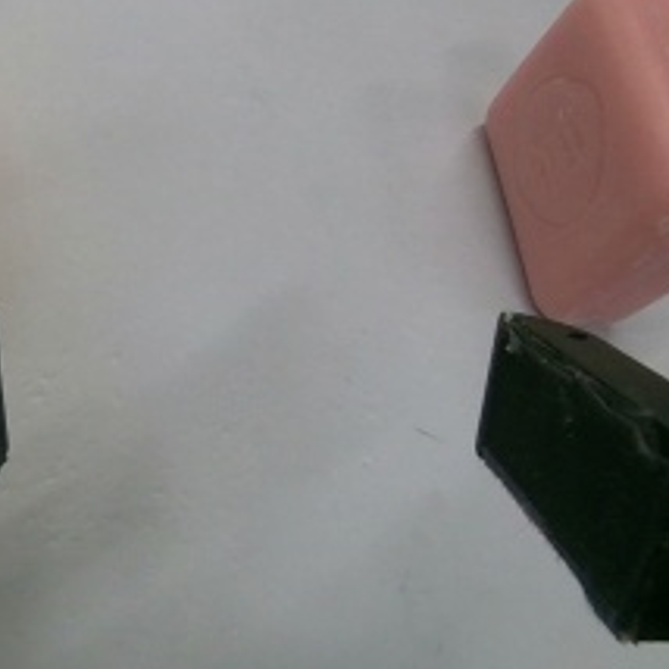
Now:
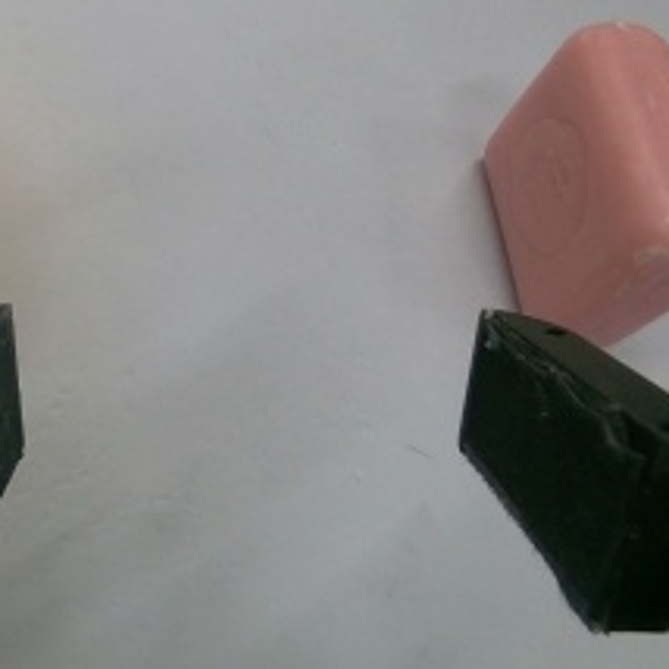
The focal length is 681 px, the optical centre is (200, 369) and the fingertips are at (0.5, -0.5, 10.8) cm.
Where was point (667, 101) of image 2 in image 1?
out of view
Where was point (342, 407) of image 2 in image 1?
[346, 389]
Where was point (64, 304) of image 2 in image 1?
[44, 283]
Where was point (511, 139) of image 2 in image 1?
[517, 101]
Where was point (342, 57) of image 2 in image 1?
[334, 17]
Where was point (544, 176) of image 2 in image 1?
[554, 140]
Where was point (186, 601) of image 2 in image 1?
[184, 601]
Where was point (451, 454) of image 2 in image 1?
[465, 445]
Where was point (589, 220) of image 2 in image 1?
[606, 186]
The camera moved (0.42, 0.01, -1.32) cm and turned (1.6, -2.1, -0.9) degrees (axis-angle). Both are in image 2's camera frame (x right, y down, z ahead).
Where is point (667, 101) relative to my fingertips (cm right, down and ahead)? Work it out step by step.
In image 1: out of view, so can't triangulate
Depth ≈ 16.8 cm
Right of the camera ≈ 11.7 cm
Down from the camera ≈ -6.7 cm
Offset = (right, down, depth) - fingertips = (11.7, -6.7, 16.8) - (0.5, -0.5, 10.8) = (11.2, -6.2, 6.0) cm
Between the fingers? no
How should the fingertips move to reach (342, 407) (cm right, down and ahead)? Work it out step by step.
In image 1: (346, 389)
Lens distortion: small
Corrected for the turn = (346, 389) rotated by (-1.6, 2.1, 0.9) degrees = (372, 411)
Parallax in x = 372 - 342 = 30 px
Pixels from centre = 372 - 200 = 172 px
Depth = (focal length · move right - pixels from centre · move ahead) / parallax = (681 · 0.42 - 172 · (-1.32)) / 30 = (286.02 - (-227.04)) / 30 = 513.06 / 30 = 17.1 cm
Right of the camera = (x - centre x) · depth / focal length = (342 - 200) · 17.1 / 681 = 3.6 cm
Down from the camera = (y - centre y) · depth / focal length = (407 - 369) · 17.1 / 681 = 1.0 cm
Offset = (right, down, depth) - fingertips = (3.6, 1.0, 17.1) - (0.5, -0.5, 10.8) = (3.1, 1.5, 6.3) cm
Between the fingers? no
